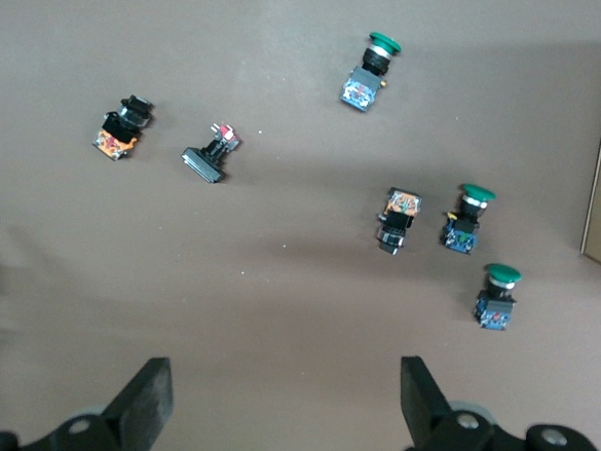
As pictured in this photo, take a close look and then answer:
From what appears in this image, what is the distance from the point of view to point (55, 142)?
0.501 meters

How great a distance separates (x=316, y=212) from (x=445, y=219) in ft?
0.521

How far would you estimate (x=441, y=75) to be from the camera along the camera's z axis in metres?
0.442

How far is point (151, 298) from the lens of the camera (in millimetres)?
550

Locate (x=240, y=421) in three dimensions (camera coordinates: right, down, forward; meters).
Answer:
(-0.089, 0.294, 0.594)

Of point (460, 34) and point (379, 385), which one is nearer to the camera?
point (460, 34)

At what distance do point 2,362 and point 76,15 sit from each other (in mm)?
502

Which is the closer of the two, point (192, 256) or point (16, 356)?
point (192, 256)

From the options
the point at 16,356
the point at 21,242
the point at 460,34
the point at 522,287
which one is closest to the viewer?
the point at 460,34

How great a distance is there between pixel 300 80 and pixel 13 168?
384 millimetres

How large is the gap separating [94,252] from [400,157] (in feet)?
1.372

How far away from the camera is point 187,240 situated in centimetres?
52.2

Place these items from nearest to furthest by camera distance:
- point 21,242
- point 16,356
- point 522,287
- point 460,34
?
1. point 460,34
2. point 522,287
3. point 21,242
4. point 16,356

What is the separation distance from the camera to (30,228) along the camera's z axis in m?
0.536

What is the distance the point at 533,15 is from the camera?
0.418 metres

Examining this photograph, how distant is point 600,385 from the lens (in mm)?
529

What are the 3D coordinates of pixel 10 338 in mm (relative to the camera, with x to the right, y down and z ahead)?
(-423, 165, 587)

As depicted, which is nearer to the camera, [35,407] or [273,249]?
[273,249]

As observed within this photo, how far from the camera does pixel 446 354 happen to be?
0.536 metres

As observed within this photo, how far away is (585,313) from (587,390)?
120 mm

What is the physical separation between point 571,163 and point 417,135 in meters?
0.185

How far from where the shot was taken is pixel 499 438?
10.1 cm

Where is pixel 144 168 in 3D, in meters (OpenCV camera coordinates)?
(-0.195, -0.071, 0.501)
